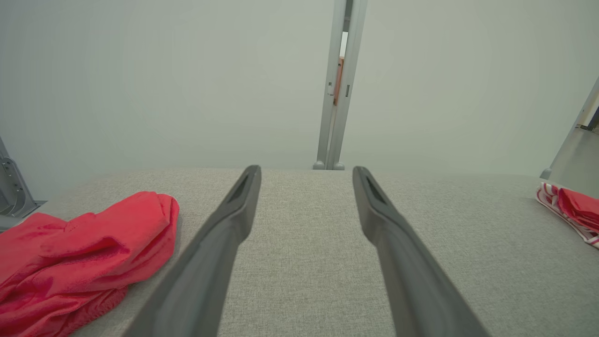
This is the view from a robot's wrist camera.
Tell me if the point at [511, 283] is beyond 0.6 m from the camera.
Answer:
No.
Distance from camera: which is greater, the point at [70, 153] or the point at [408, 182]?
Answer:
point at [70, 153]
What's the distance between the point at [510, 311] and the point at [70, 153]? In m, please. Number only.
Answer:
1.060
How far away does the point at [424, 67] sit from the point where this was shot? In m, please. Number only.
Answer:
0.685
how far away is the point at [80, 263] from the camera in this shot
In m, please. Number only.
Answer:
0.168
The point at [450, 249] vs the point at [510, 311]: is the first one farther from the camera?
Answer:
Yes.
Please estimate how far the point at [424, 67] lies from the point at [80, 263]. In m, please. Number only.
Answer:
0.837
